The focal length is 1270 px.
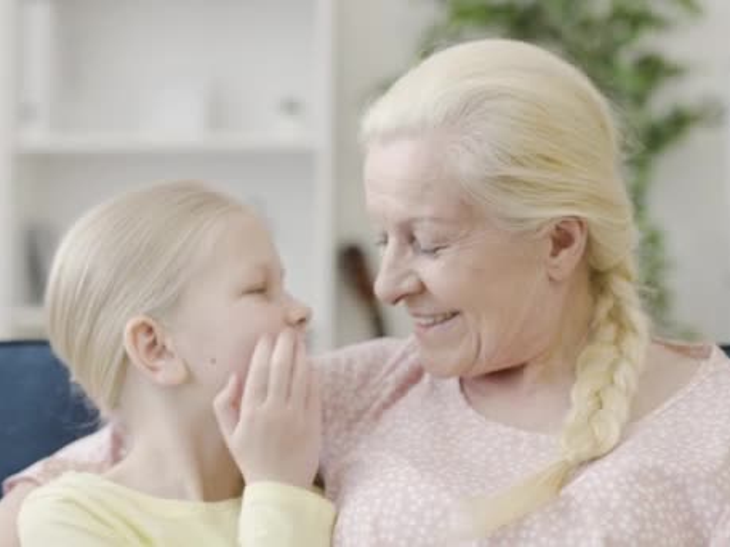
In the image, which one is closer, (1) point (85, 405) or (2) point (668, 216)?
(1) point (85, 405)

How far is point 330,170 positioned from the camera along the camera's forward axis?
3989mm

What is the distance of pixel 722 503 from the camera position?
133 cm

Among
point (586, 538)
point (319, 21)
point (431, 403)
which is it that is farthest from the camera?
point (319, 21)

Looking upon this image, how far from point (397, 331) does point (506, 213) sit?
9.61 feet

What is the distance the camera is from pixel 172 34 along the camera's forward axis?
4.32m

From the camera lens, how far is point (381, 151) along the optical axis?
148cm

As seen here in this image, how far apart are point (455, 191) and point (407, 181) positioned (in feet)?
0.18

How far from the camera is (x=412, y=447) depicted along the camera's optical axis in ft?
4.88

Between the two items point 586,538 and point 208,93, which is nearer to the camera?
point 586,538

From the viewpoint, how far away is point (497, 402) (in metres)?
1.55

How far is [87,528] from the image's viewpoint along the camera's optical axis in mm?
1401

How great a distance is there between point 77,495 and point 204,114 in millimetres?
2855

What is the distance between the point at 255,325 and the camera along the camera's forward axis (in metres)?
1.49

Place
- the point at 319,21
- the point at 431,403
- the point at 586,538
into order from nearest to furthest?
the point at 586,538
the point at 431,403
the point at 319,21

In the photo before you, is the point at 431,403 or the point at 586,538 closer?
the point at 586,538

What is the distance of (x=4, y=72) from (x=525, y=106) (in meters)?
2.87

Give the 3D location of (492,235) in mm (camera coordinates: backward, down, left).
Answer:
(-1453, -43, -145)

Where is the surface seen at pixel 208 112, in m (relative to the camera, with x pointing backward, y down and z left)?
(-4.22, -0.54, 0.52)

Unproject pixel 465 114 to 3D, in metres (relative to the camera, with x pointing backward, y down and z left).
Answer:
(-1.43, -0.18, -0.11)

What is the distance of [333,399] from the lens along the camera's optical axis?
162 centimetres

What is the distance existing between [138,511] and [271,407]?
7.9 inches

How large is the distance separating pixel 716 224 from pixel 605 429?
3129mm
